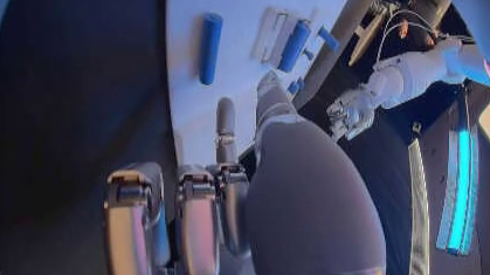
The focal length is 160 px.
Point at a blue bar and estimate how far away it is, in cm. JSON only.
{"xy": [212, 23], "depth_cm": 9.8}
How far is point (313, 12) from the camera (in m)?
0.21
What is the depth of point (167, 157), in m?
0.18
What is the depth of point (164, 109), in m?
0.14
